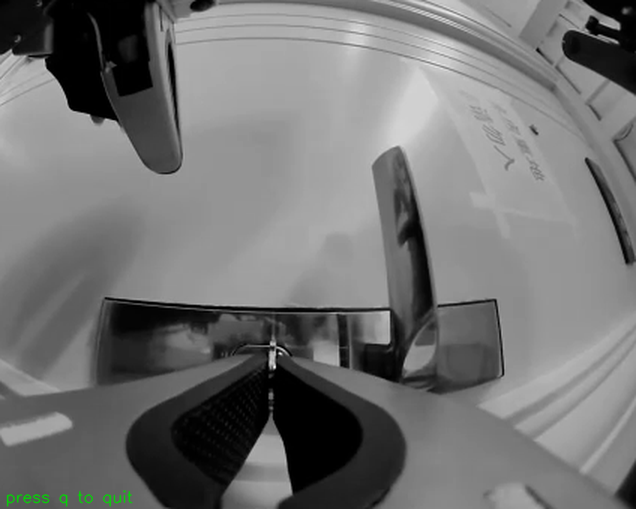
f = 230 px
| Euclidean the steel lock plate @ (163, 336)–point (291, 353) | 89 millimeters |
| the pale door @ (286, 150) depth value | 203 millimeters |
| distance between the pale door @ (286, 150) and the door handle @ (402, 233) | 144 millimeters |
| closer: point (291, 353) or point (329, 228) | point (291, 353) |
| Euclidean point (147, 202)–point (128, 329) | 109 millimeters |
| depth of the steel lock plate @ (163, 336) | 130 millimeters |
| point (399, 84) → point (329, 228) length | 275 millimeters |
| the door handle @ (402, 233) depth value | 116 millimeters |
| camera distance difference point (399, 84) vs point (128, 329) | 158 millimeters |
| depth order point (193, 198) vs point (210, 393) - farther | point (193, 198) |
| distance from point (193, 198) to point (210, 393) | 155 millimeters |
